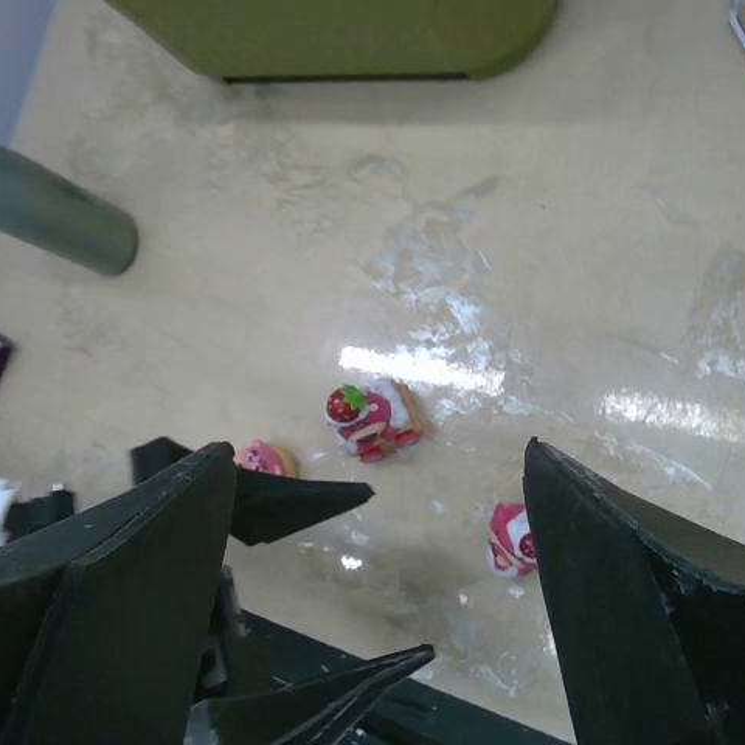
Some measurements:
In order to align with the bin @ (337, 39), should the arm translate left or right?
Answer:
left
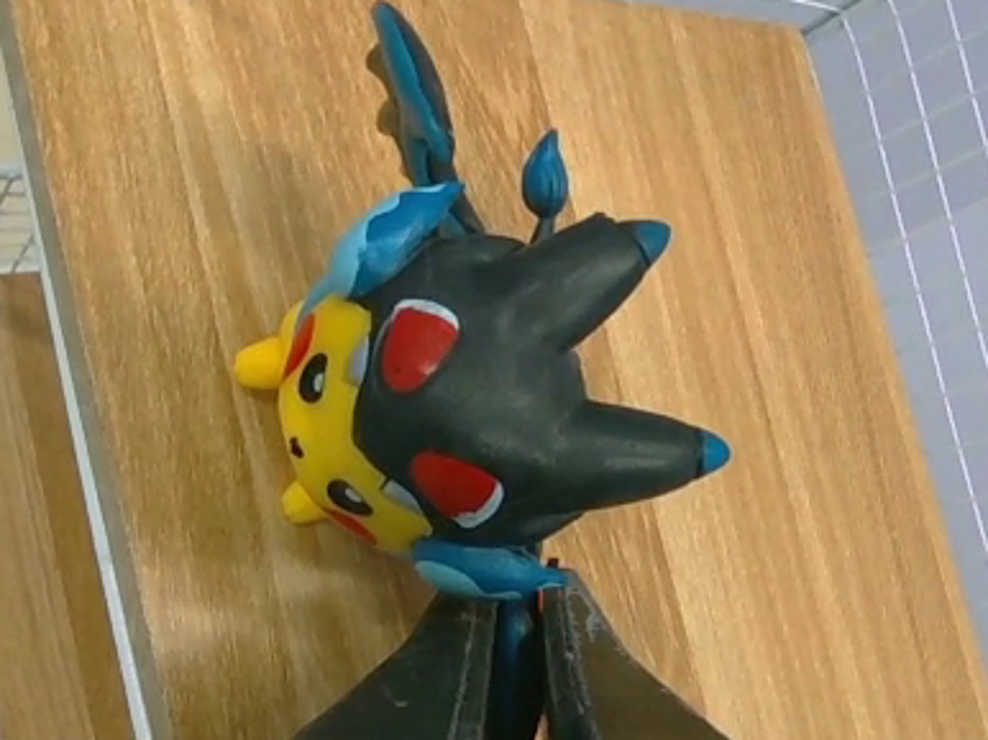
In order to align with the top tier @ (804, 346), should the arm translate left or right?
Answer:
right
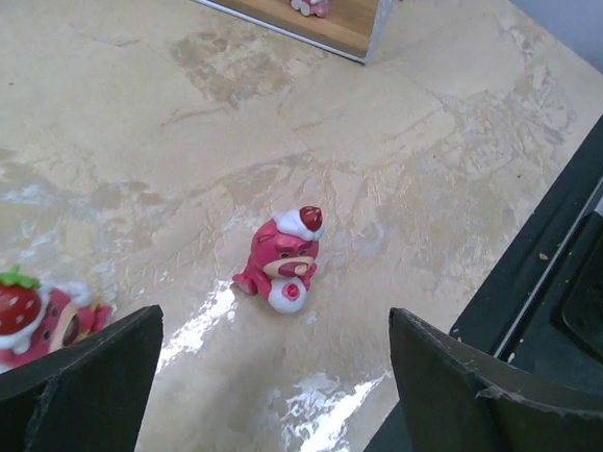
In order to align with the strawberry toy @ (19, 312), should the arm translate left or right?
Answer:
left
